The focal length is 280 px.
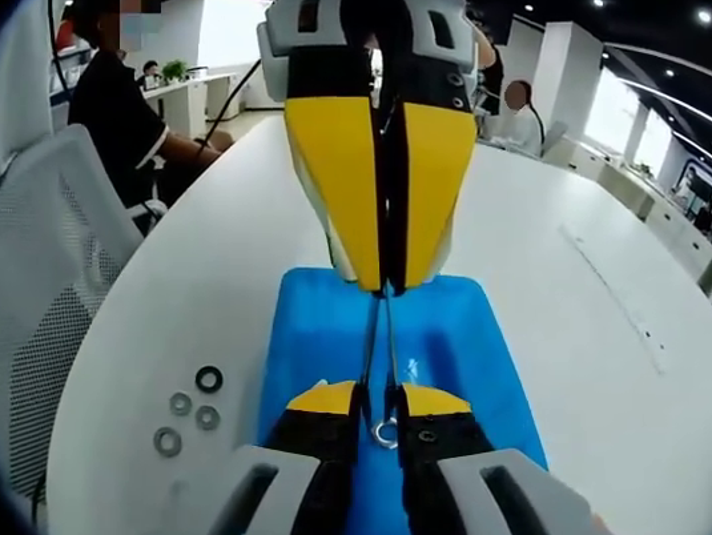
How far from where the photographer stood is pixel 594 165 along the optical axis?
2030 mm

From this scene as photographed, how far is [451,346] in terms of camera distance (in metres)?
0.181

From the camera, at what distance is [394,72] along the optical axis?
6.5 cm

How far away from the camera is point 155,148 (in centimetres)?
50.1

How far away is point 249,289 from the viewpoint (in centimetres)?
21.5

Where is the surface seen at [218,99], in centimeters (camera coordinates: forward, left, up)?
(313.5, 201.2, 234.3)

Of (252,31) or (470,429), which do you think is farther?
(252,31)

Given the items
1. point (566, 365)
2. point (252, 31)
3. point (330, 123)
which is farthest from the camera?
point (252, 31)

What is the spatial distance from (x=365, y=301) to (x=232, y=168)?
13.37 inches

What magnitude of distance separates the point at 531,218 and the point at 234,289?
419 mm

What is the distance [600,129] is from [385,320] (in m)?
5.429

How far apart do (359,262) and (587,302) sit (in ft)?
1.045

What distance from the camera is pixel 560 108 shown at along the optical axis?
2.706m

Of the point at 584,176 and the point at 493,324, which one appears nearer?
the point at 493,324

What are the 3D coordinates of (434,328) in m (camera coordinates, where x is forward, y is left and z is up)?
(0.191, -0.055, -0.043)

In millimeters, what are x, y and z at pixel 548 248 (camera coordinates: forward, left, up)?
(318, -261, 25)

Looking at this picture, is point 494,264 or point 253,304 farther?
point 494,264

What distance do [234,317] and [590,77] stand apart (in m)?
4.904

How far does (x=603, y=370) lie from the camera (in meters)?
0.171

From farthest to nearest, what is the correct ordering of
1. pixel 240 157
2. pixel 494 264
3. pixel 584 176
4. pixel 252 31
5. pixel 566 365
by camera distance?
pixel 252 31 > pixel 584 176 > pixel 240 157 > pixel 494 264 > pixel 566 365

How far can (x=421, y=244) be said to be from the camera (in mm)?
65

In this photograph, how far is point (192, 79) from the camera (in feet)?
9.239

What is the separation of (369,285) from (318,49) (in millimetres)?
68
